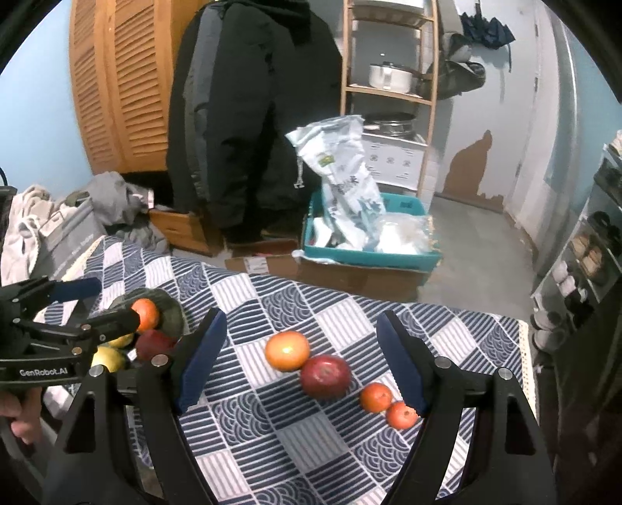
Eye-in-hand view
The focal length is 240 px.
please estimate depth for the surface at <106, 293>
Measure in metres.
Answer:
0.433 metres
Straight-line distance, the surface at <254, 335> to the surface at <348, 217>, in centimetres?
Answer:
38.6 centimetres
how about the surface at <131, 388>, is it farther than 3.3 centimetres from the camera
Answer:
yes
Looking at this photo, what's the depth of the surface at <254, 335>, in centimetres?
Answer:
36.6 centimetres
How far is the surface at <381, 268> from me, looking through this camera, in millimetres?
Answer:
562 millimetres
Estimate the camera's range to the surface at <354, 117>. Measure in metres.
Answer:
0.550 metres
